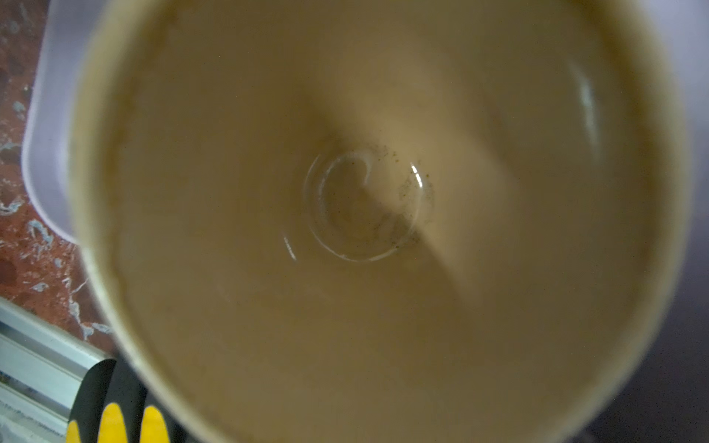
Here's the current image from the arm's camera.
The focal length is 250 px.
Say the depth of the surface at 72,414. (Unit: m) 0.129
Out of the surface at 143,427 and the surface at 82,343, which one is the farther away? surface at 82,343
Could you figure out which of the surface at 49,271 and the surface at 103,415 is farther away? surface at 49,271
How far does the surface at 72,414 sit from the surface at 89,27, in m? 0.182
